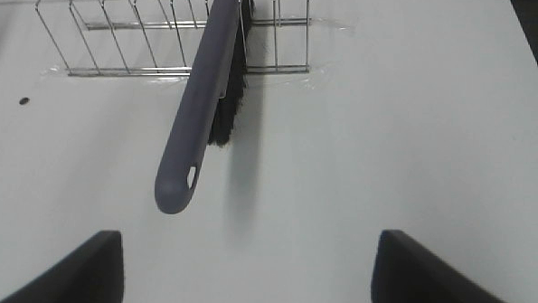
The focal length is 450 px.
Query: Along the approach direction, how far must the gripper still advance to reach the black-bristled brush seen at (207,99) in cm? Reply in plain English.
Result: Roughly 25.7 centimeters.
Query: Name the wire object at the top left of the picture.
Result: A metal wire rack or basket
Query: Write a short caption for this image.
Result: Dark-handled brush leaning on a wire rack
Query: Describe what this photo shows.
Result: A brush with a dark grey handle and black bristles leans on a wire rack or basket at the top of a pale, smooth surface. A small dark spot is visible near the left edge. Two blurry dark gripper fingers show at the bottom corners.
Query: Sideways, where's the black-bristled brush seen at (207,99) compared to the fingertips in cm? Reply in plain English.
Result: Looks like 2.8 centimeters to the left.
